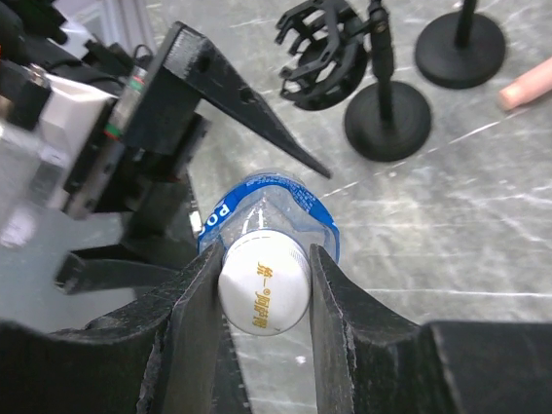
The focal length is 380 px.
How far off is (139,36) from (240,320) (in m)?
0.682

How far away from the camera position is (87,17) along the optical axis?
0.727m

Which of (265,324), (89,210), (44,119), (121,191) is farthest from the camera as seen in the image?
(121,191)

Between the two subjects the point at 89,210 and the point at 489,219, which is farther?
the point at 489,219

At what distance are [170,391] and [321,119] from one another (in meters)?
0.475

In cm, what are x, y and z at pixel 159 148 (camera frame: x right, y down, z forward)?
(-6.1, -3.0, 20.0)

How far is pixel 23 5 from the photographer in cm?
23.3

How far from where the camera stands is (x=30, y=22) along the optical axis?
241 mm

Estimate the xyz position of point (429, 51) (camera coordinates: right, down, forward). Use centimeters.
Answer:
(19.7, -20.0, 48.5)

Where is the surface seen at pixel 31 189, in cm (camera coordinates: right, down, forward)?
(-9.2, -0.7, 14.4)

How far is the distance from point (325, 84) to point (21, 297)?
1.796 ft

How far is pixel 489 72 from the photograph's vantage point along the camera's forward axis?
459 mm

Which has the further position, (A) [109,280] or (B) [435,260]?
(B) [435,260]

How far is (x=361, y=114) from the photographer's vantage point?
484 mm

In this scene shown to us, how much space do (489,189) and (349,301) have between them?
1.348ft

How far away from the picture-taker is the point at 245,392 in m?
0.443

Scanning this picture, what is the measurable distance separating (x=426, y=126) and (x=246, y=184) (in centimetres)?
36.2

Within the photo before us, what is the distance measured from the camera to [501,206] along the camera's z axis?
0.421m

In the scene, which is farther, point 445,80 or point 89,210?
point 445,80

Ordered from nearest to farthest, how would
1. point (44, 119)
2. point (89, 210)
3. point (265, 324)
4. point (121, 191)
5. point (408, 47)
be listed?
point (265, 324)
point (44, 119)
point (89, 210)
point (121, 191)
point (408, 47)

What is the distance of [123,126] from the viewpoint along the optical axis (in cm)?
17.0

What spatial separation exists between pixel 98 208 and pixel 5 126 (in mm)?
80

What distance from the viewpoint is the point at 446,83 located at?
1.557 feet
